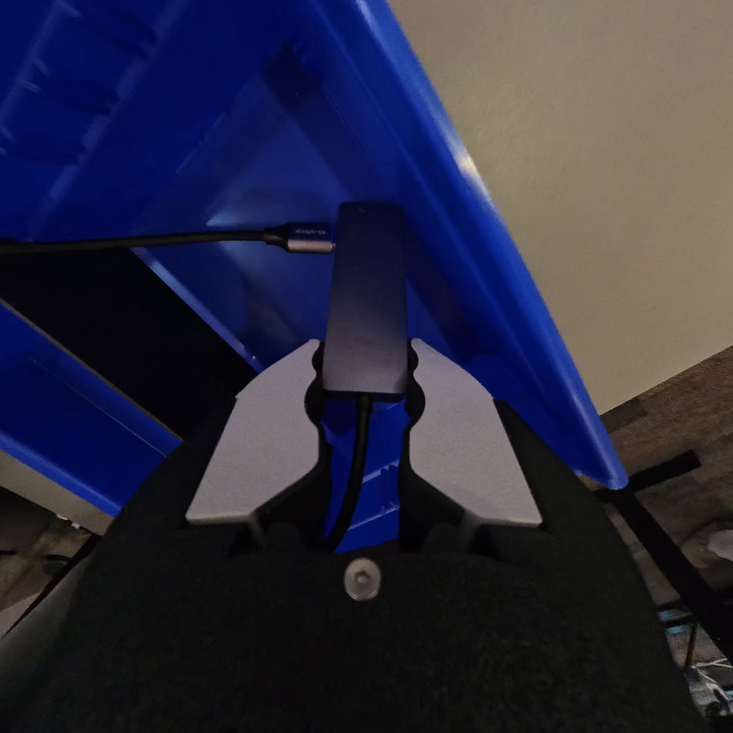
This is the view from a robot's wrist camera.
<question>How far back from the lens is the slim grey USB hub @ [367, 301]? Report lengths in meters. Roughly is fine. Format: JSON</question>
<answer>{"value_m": 0.13}</answer>
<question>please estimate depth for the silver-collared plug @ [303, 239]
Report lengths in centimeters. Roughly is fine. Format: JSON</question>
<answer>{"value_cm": 15}</answer>
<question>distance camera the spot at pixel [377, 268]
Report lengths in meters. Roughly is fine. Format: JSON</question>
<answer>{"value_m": 0.13}</answer>
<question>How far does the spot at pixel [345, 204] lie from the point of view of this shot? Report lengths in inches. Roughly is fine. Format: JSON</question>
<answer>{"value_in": 6}</answer>
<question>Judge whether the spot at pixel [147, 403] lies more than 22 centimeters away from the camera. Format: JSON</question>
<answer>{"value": false}</answer>
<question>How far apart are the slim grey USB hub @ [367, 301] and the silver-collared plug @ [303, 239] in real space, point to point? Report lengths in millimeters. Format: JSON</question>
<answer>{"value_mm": 52}</answer>
